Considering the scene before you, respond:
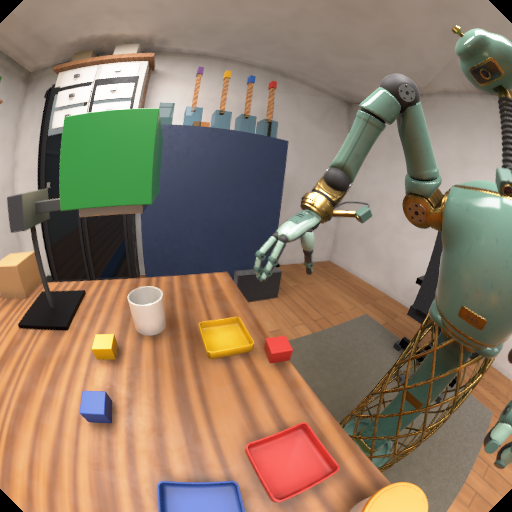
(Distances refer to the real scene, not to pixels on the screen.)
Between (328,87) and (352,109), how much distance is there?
62.2 centimetres

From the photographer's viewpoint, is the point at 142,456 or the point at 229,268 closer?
the point at 142,456

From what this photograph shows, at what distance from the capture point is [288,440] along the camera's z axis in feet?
0.799

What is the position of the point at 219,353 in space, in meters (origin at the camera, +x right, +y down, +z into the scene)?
(-0.078, 0.209, 0.410)

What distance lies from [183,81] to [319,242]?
9.465 feet

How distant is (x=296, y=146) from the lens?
2.412 m

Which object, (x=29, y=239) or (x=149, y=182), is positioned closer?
(x=149, y=182)

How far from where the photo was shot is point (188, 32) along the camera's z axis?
3.515 feet

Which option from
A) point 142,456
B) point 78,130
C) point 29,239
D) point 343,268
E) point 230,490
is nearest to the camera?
point 230,490

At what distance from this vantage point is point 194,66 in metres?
1.561

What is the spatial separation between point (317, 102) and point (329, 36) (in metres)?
1.267

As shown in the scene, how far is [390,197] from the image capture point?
219.1 cm

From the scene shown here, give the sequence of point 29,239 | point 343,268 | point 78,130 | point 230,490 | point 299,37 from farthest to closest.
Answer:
point 343,268, point 29,239, point 299,37, point 78,130, point 230,490

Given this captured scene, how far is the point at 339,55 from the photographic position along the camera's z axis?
50.86 inches

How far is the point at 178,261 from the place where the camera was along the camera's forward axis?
1.653 meters

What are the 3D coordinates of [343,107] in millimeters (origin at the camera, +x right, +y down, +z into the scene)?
(1344, -2280, 2434)

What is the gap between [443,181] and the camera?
1.490 meters

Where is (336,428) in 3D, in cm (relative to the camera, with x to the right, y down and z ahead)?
(14.4, 30.8, 26.2)

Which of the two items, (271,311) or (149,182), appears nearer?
(149,182)

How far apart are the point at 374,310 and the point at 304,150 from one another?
215.9cm

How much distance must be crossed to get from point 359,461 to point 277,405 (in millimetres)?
191

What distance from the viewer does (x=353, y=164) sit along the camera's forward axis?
0.309 m

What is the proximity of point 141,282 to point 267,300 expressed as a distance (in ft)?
4.932
